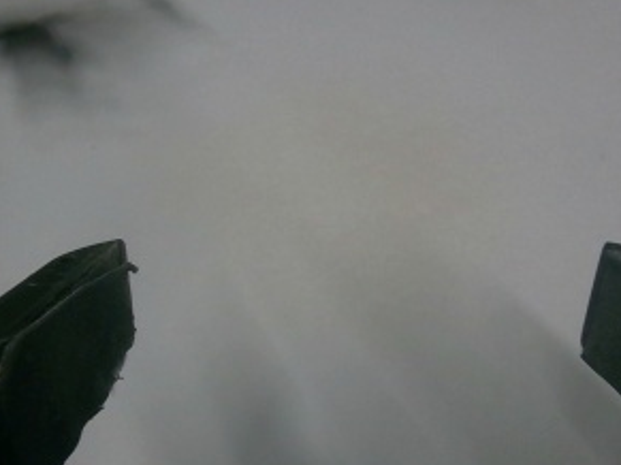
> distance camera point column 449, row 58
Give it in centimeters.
Around 27.7 cm.
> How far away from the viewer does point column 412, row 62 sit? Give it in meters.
Somewhere near 0.277 m.
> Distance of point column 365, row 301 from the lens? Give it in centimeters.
It's roughly 17.0 cm from the lens.
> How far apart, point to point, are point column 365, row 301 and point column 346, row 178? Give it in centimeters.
It comes to 6.8 cm.
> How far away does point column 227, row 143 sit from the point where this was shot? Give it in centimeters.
That's 24.1 cm.
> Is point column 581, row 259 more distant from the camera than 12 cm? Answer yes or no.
Yes.
